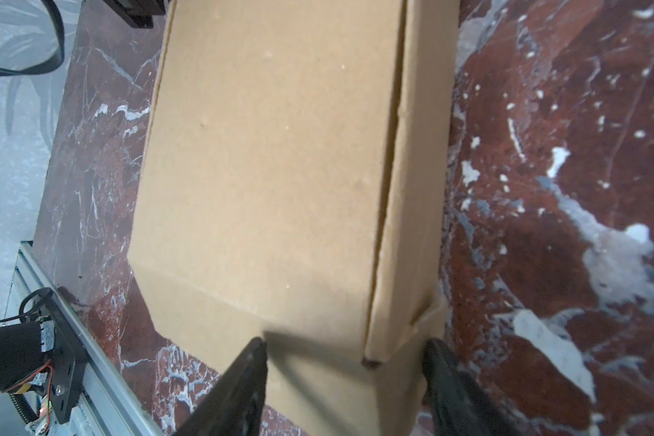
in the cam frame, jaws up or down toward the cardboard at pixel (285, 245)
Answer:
Up.
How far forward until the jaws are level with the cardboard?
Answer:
1.2 cm.
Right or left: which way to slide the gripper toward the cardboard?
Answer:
Left.
